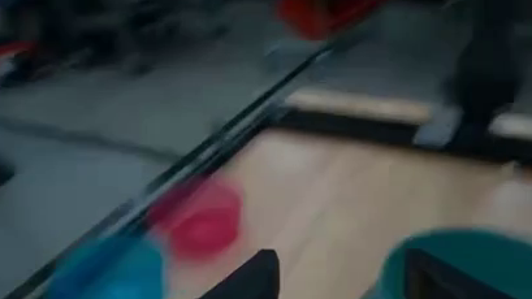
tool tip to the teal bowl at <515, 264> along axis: 18 cm
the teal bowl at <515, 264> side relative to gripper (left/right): right
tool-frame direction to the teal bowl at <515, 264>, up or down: down
